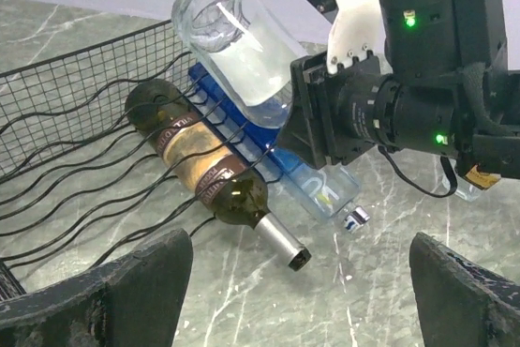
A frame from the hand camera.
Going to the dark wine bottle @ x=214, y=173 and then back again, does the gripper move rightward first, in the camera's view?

no

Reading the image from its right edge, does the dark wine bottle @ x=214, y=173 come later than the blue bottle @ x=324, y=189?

yes

